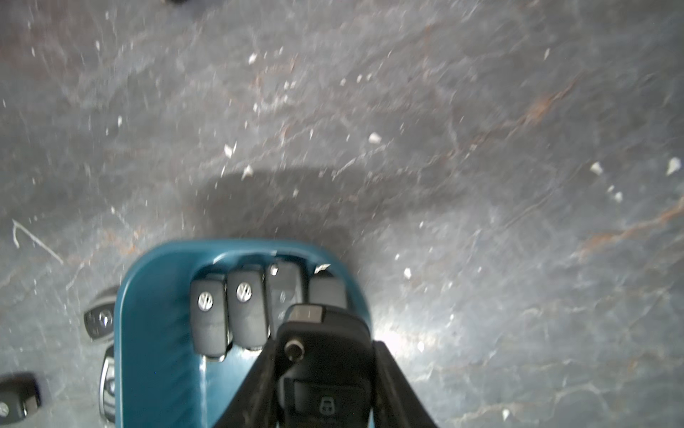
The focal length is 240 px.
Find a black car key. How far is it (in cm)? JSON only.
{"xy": [243, 281], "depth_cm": 19.4}
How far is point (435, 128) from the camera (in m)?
0.19
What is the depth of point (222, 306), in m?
0.20
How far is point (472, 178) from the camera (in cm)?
18.6
